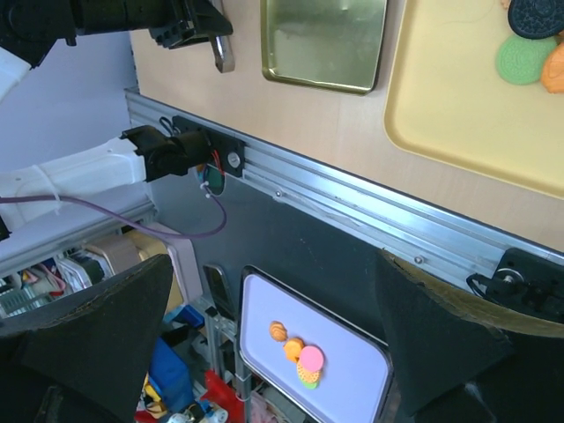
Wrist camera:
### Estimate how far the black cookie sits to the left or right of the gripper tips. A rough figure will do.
Right 8 inches.

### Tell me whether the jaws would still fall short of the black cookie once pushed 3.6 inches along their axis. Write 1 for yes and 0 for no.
1

